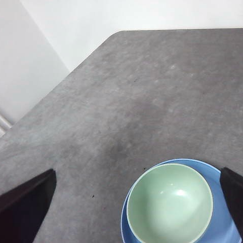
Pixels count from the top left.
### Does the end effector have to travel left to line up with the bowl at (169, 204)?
nope

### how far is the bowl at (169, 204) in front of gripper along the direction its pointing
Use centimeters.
21.8cm

